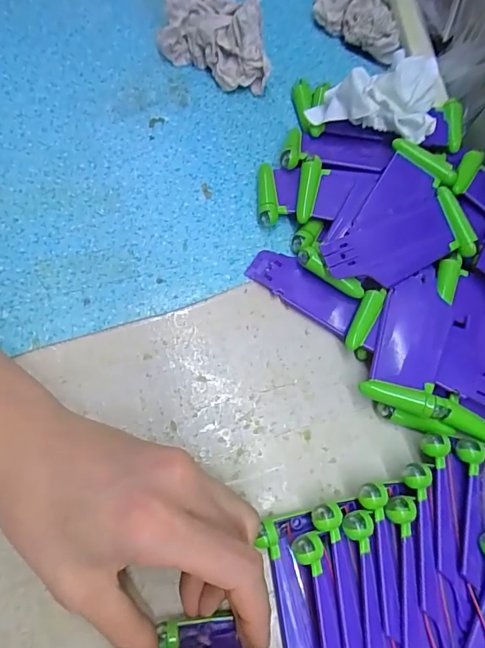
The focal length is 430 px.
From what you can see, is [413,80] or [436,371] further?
[413,80]

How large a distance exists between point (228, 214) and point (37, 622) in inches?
9.49

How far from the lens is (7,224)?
266 mm

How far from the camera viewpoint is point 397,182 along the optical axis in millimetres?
260

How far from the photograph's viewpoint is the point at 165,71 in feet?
1.025

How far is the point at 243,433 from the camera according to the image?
240 mm

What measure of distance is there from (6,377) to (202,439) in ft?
0.336

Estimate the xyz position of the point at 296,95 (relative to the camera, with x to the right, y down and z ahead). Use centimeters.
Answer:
(3.8, -16.1, 30.7)

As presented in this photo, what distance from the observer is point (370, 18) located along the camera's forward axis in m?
0.316

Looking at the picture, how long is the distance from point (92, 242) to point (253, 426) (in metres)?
0.148

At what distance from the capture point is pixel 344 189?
0.874 ft

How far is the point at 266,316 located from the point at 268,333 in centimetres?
1.1

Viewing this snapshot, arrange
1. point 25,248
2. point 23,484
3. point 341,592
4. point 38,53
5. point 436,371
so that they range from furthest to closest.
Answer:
point 38,53 → point 25,248 → point 436,371 → point 341,592 → point 23,484

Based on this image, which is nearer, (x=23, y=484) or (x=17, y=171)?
(x=23, y=484)

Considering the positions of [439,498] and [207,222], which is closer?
[439,498]

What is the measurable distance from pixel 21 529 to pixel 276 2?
392mm

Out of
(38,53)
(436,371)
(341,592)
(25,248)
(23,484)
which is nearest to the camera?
(23,484)

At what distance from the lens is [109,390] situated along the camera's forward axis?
242 millimetres

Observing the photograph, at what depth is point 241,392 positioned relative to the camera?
0.809ft

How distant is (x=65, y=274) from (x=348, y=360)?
175 millimetres

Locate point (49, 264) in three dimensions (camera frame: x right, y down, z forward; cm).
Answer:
(-11.6, -3.6, 26.1)

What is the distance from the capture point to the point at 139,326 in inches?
10.00

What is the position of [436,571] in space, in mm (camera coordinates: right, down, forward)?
(94, 119, 210)
